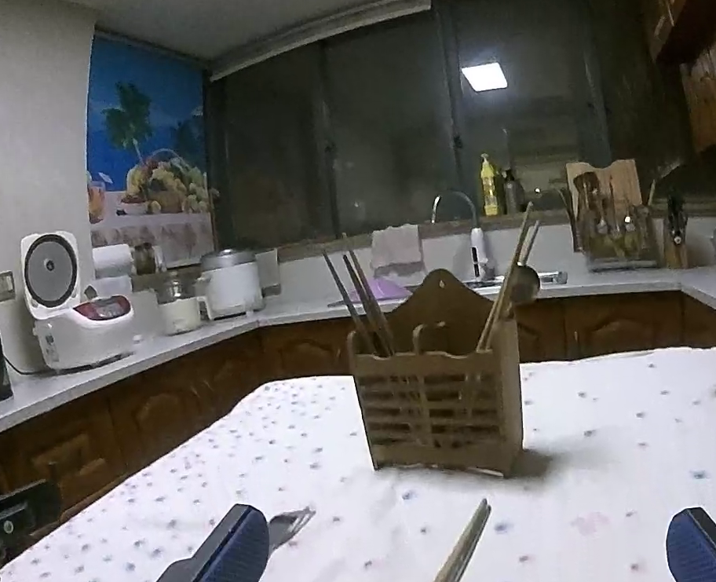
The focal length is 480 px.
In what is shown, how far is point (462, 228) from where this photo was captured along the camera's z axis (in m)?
1.978

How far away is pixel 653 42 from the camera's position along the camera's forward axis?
156.5cm

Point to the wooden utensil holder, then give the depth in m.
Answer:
[440, 397], 0.419 m

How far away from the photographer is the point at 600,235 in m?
1.586

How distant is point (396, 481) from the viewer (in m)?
0.423

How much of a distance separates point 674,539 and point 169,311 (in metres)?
1.829

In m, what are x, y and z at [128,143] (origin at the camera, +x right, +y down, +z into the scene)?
(-1.134, -0.736, 2.087)

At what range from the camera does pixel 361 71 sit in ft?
7.631

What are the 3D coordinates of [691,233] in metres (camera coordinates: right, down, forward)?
(1.266, -0.274, 1.554)

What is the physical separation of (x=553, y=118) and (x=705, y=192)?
2.445 ft

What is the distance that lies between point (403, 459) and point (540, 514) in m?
0.160

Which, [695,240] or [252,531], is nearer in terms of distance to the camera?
[252,531]

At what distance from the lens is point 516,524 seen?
31.2 centimetres

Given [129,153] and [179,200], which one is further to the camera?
[179,200]

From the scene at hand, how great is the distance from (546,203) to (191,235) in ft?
5.802

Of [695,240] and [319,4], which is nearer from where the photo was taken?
[695,240]

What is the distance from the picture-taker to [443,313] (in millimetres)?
473

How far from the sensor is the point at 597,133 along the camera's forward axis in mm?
1859
